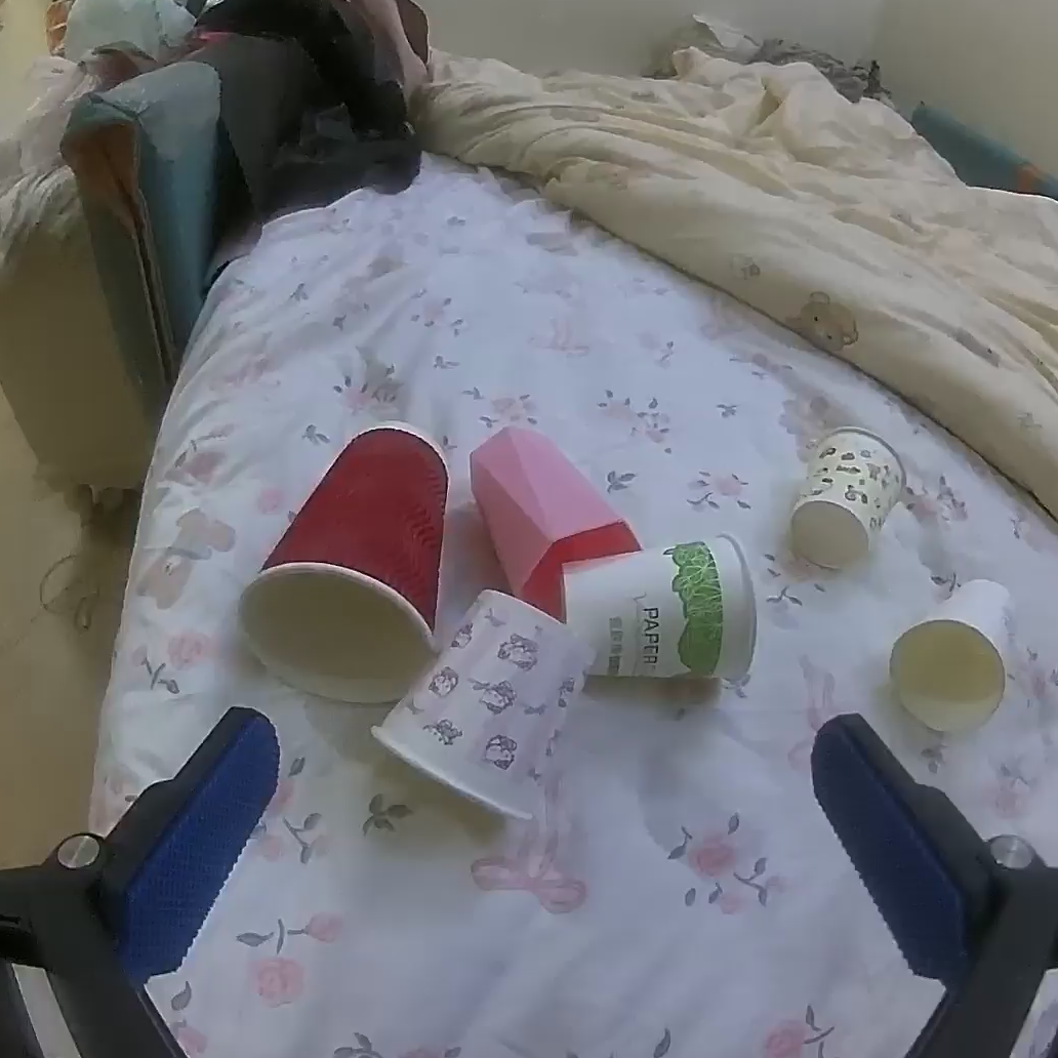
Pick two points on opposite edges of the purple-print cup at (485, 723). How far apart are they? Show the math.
True span ≈ 7.3 cm
Edge pixels: (448, 787), (549, 615)
Apparent span = √((549 - 448)² + (787 - 615)²) = 199 px
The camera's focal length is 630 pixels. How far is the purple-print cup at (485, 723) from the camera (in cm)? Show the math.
Distance = focal length × true span / apparent span = 630 × 7.3 / 199 = 23.1 cm
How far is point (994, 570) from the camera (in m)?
0.375
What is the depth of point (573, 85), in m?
1.054
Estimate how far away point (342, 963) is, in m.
0.191
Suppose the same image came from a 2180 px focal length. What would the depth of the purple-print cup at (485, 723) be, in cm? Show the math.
Distance = focal length × true span / apparent span = 2180 × 7.3 / 199 = 80.0 cm
